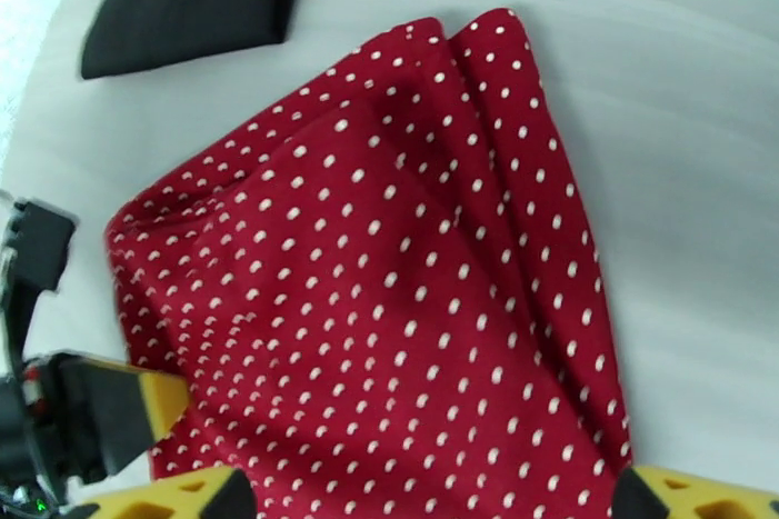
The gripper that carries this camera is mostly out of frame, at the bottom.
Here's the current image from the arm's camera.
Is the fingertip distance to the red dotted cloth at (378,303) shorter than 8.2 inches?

Yes

